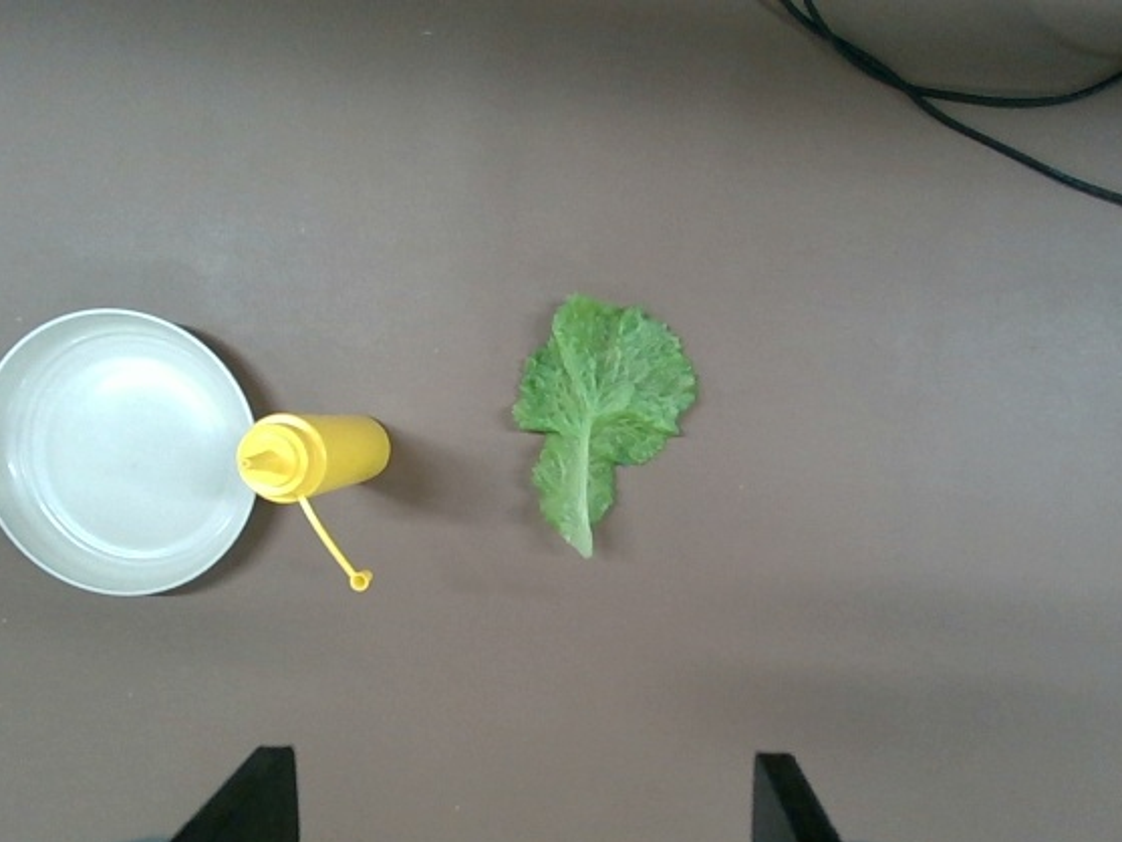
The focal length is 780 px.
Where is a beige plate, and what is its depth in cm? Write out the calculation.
Position in the image: (105, 450)
Opposite edges: (114, 309), (114, 595)
Apparent size = 595 − 309 = 286 px
Actual size ≈ 20.0 cm
Distance = focal length × actual size ÷ apparent size = 780 × 20.0 ÷ 286 = 54.5 cm
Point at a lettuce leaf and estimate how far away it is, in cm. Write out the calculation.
Position in the image: (603, 409)
Opposite edges: (536, 486), (655, 318)
Apparent size = √((655 − 536)² + (486 − 318)²) = 206 px
Actual size ≈ 14.1 cm
Distance = focal length × actual size ÷ apparent size = 780 × 14.1 ÷ 206 = 53.4 cm
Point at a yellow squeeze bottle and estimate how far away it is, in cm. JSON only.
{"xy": [319, 456], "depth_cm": 42.0}
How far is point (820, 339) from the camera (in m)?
0.541
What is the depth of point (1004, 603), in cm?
55.7
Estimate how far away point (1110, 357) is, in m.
0.537
